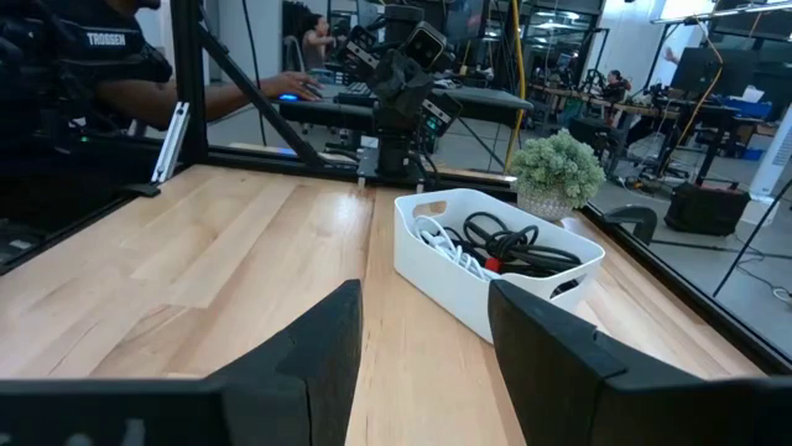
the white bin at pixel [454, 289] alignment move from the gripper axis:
right by 0.047 metres, down by 0.135 metres
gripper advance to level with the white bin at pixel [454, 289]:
0.239 metres
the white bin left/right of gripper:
right
